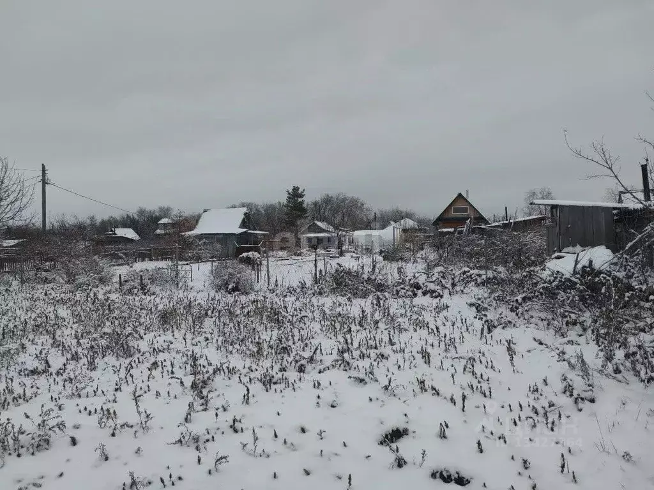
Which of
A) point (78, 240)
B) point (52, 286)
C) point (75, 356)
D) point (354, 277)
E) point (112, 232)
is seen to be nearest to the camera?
point (75, 356)

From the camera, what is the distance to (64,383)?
5148 mm

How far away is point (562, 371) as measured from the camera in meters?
5.02

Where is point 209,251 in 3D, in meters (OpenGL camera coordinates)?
(-10.24, -0.53, -32.34)

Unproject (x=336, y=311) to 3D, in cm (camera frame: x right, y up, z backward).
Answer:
(23, -167, -929)

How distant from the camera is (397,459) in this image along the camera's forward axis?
3346 mm

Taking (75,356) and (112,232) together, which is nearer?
(75,356)

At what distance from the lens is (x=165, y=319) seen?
342 inches

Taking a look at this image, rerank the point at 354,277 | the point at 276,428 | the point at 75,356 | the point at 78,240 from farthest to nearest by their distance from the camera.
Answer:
the point at 78,240 → the point at 354,277 → the point at 75,356 → the point at 276,428

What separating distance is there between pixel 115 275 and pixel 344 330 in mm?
13196

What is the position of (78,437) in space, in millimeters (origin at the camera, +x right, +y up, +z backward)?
(-2541, -1972, -3811)

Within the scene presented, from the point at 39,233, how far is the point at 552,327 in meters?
28.7

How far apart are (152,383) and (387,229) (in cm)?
5142

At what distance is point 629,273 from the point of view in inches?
303

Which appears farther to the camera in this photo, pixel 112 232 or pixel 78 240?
pixel 112 232

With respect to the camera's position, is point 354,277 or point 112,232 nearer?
point 354,277

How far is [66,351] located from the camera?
655 cm

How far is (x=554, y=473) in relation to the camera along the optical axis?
3178mm

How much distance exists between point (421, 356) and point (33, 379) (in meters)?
5.79

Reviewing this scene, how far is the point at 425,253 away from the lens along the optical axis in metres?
19.2

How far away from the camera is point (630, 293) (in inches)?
255

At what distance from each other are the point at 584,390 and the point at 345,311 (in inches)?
217

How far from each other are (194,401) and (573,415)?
14.3 ft
